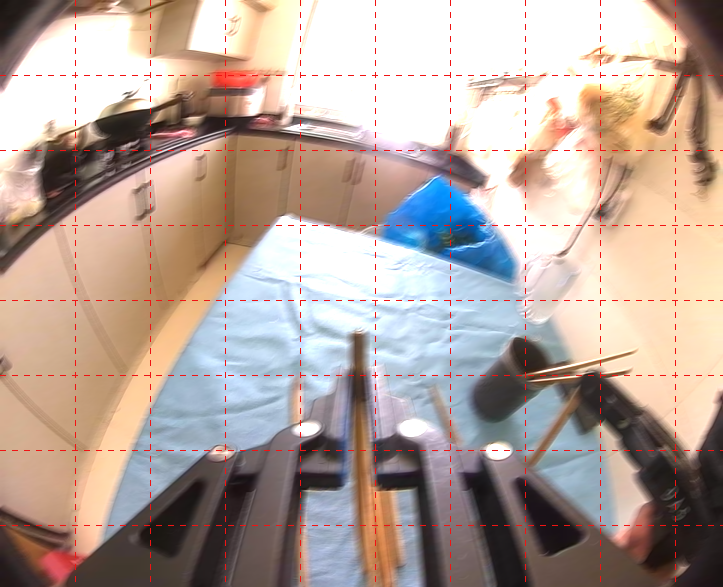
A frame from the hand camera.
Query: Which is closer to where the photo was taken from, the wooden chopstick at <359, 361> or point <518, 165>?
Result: the wooden chopstick at <359, 361>
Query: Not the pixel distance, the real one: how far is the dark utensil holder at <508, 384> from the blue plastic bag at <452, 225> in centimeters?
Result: approx 69.3 cm
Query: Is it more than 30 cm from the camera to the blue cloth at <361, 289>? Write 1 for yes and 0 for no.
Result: 1
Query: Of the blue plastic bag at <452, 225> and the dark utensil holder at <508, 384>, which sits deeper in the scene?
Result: The blue plastic bag is farther.
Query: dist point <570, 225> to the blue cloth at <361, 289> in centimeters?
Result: Around 71.8 cm.
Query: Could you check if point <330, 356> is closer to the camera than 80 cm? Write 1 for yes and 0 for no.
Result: 1
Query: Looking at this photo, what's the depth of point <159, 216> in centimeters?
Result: Close to 87.4 cm.
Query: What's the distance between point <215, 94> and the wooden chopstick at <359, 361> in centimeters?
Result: Best guess: 169.3 cm.
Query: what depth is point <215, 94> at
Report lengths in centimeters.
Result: Depth: 104.9 cm.
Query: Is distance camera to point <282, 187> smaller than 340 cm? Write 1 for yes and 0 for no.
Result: 1
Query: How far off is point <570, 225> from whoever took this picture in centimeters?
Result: That's 66.1 cm.
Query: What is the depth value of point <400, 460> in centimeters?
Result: I'd say 6.9 cm.
